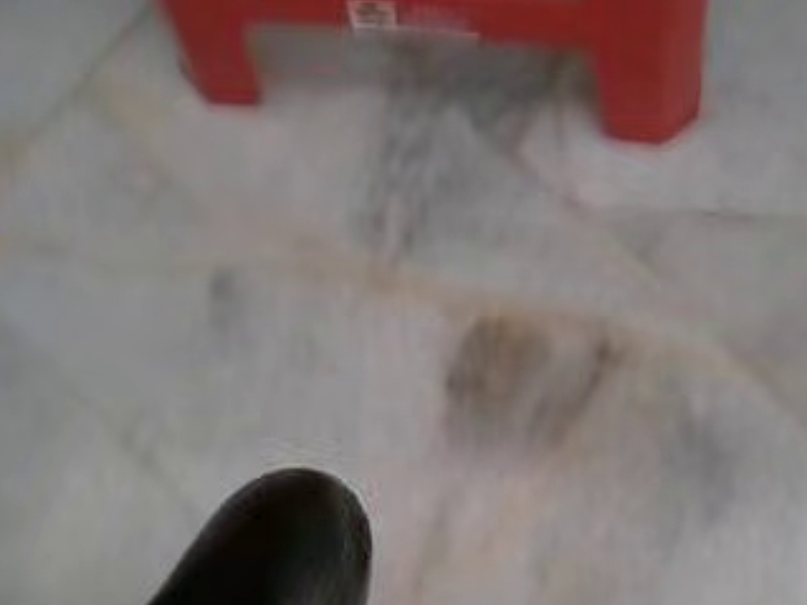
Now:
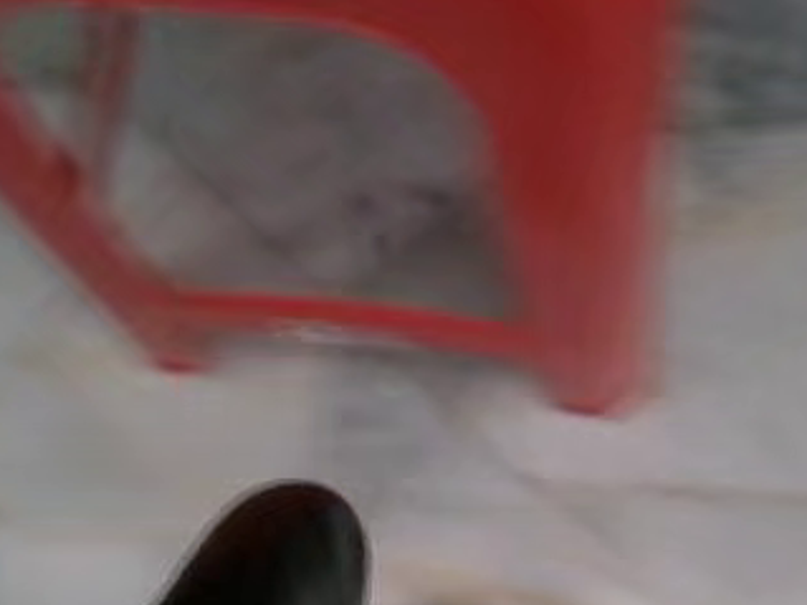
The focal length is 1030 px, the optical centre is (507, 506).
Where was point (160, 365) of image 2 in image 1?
[215, 99]
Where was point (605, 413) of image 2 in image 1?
[654, 141]
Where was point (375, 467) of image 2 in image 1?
[424, 195]
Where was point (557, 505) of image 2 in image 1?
[604, 230]
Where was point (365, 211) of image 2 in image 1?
out of view
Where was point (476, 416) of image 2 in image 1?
[525, 144]
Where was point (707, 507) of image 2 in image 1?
[753, 232]
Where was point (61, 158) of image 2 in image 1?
out of view
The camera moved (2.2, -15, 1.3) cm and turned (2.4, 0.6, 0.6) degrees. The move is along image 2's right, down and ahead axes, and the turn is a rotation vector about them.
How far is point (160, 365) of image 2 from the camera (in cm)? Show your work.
Same point in image 1: (215, 99)
Lens distortion: small
Without the rotation = (215, 99) rotated by (-2.4, -0.6, -0.6) degrees = (204, 150)
Parallax in y = 150 − 365 = -215 px
Pixels from centre = 150 − 506 = -356 px
Depth = (focal length × move down − pixels from centre × move ahead) / parallax = (1030 × (-15) − (-356) × 1.3) / (-215) = (-15450 − (-462.8)) / (-215) = -14987.2 / (-215) = 69.7 cm
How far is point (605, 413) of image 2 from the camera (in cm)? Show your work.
Same point in image 1: (654, 141)
Lens distortion: small
Without the rotation = (654, 141) rotated by (-2.4, -0.6, -0.6) degrees = (638, 188)
Parallax in y = 188 − 413 = -225 px
Pixels from centre = 188 − 506 = -318 px
Depth = (focal length × move down − pixels from centre × move ahead) / parallax = (1030 × (-15) − (-318) × 1.3) / (-225) = (-15450 − (-413.4)) / (-225) = -15036.6 / (-225) = 66.8 cm
